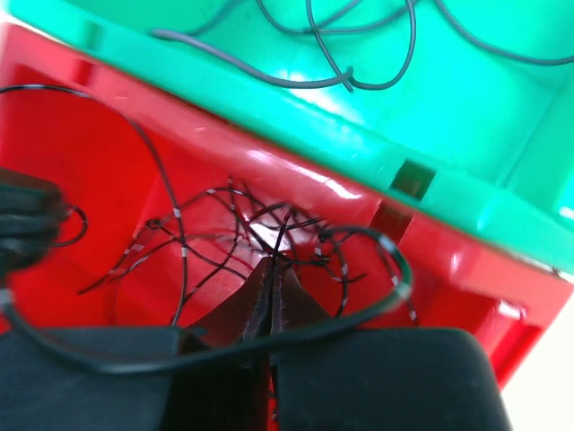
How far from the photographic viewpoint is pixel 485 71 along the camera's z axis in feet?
0.43

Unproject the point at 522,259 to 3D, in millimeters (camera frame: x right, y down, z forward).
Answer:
(54, 10, 81)

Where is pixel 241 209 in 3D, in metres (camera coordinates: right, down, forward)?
(-0.023, -0.004, 0.171)

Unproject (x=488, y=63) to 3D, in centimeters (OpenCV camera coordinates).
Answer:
(7.5, -5.8, 13.2)

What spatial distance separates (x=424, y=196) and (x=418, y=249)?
0.040 ft

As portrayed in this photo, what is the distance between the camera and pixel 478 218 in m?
0.08

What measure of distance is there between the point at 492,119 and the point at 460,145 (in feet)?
0.05

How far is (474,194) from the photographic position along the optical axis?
77 millimetres

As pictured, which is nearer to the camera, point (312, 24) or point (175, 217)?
point (312, 24)

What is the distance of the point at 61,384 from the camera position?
31mm

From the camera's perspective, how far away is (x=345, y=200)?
8.4cm

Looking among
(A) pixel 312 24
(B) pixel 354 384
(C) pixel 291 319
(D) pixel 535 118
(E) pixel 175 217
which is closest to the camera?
(B) pixel 354 384

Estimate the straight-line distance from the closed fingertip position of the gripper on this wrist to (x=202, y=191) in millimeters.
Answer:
57

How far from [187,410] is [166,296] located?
164 millimetres

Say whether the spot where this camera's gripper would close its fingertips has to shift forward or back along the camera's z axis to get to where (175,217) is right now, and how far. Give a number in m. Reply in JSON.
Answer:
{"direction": "forward", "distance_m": 0.035}

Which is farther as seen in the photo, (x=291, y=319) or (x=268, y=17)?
(x=268, y=17)

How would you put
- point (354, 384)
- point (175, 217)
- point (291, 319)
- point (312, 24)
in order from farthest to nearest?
point (175, 217) → point (312, 24) → point (291, 319) → point (354, 384)

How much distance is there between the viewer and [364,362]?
0.03 meters

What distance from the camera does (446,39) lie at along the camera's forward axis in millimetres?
135

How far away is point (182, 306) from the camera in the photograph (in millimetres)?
182

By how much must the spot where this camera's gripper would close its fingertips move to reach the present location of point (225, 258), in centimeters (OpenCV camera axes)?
(-2.6, 0.1, 2.7)

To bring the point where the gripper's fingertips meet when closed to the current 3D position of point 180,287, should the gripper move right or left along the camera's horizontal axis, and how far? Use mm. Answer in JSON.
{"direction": "left", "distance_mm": 51}

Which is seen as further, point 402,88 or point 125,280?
point 125,280

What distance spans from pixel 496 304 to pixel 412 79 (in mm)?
90

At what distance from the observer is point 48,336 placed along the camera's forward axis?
3.4cm

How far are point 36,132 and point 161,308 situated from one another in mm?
103

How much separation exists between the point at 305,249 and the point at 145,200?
91 mm
